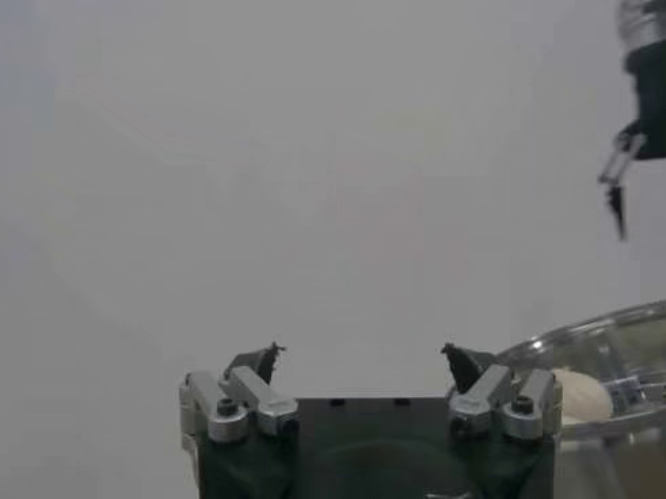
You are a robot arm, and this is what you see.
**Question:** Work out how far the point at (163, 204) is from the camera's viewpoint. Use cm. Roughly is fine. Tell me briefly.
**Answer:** It's 68 cm away.

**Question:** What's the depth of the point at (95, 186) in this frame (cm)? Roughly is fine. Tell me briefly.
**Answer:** It's 67 cm away.

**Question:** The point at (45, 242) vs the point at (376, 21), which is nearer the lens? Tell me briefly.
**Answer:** That would be the point at (45, 242).

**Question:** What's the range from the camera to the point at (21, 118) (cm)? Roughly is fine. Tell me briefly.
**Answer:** Approximately 66 cm.

